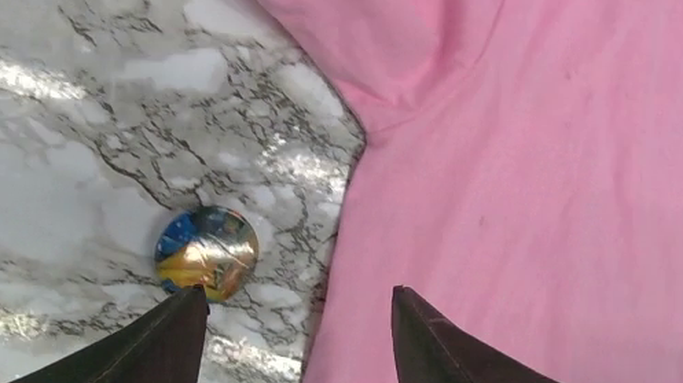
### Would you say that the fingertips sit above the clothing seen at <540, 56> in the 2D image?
no

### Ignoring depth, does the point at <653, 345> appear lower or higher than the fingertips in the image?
lower

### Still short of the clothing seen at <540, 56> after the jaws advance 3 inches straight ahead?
yes

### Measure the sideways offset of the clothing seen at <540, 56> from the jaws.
right 119 millimeters

